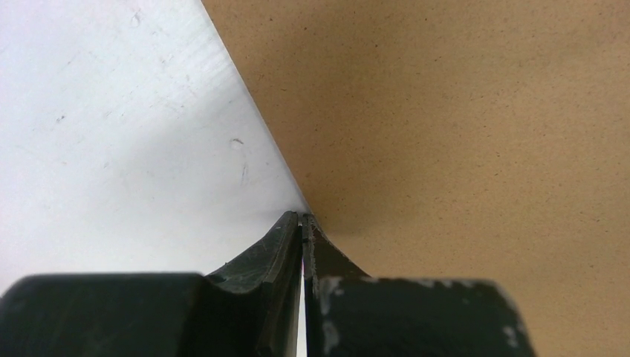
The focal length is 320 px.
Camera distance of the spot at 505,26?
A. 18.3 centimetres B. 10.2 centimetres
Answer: B.
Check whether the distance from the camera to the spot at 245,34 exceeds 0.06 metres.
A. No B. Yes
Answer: B.
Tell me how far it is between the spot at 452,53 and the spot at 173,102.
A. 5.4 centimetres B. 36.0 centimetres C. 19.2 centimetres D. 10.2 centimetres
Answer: D.
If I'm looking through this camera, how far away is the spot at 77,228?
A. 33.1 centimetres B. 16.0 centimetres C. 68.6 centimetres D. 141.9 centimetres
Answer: B.
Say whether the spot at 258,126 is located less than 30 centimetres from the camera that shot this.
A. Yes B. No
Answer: A.
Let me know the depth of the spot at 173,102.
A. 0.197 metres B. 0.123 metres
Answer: B.
